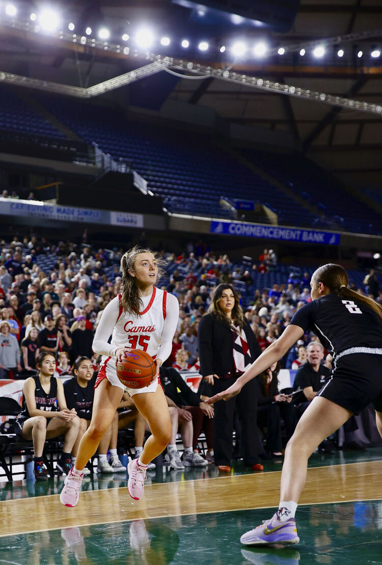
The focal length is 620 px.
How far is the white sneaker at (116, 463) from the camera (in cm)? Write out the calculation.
Opposite edges: (111, 455), (122, 472)
Real span across the view ≈ 25.5 cm
Span in the image = √((122 - 111)² + (472 - 455)²) = 20 px
Distance = focal length · real span / span in the image = 620 · 25.5 / 20 = 790.5 cm
